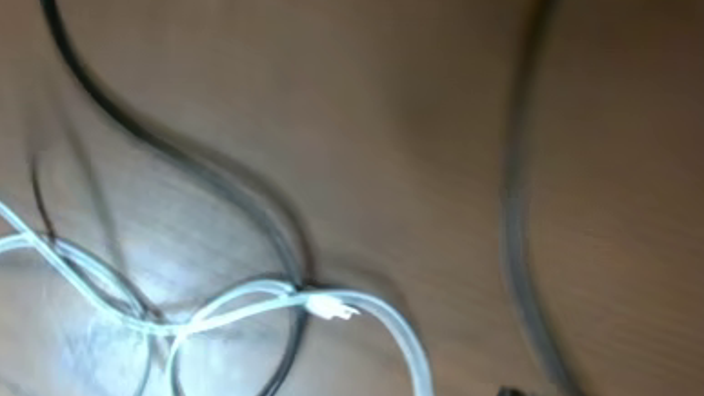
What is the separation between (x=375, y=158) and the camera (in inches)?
9.72

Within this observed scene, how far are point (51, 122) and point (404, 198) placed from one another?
0.501 ft

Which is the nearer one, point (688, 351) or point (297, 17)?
point (297, 17)

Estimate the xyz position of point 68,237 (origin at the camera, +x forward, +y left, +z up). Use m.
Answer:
(0.244, 0.125, -0.017)

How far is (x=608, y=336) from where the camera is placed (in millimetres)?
258

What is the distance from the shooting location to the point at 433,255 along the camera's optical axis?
25.2cm

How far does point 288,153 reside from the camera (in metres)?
0.245

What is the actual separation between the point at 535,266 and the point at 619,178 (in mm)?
46

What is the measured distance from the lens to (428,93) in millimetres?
245

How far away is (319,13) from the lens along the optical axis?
0.240 metres

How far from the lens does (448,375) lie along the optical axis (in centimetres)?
25.7

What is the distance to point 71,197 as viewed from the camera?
24.3 centimetres

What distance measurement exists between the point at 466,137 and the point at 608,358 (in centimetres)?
11.0

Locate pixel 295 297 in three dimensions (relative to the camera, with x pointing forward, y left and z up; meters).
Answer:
(0.250, 0.025, -0.042)

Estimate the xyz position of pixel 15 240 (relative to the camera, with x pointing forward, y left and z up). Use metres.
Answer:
(0.243, 0.150, -0.018)

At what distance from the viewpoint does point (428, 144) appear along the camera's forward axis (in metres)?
0.247

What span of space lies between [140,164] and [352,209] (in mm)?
91

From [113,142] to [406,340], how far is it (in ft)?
0.495

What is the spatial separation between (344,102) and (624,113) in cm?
10.8
